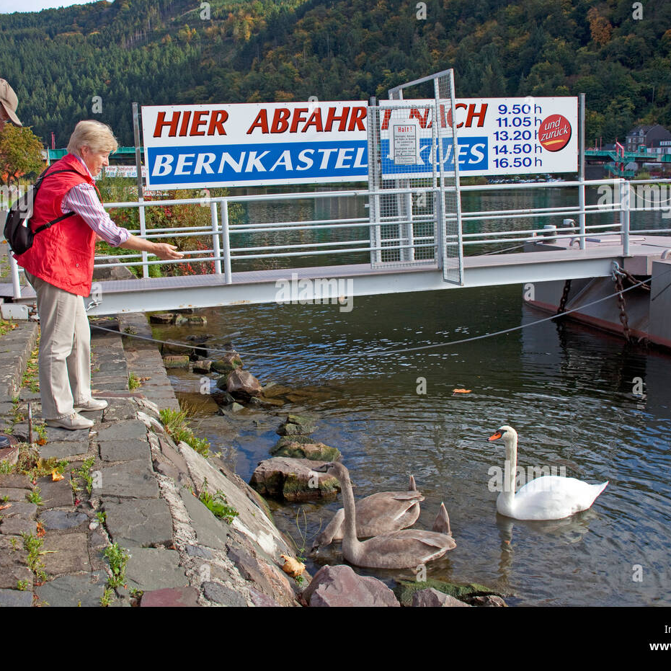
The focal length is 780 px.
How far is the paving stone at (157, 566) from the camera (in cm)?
388.3
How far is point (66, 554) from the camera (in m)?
3.918
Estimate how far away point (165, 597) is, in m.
3.619
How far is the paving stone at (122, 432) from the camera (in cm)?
571.9
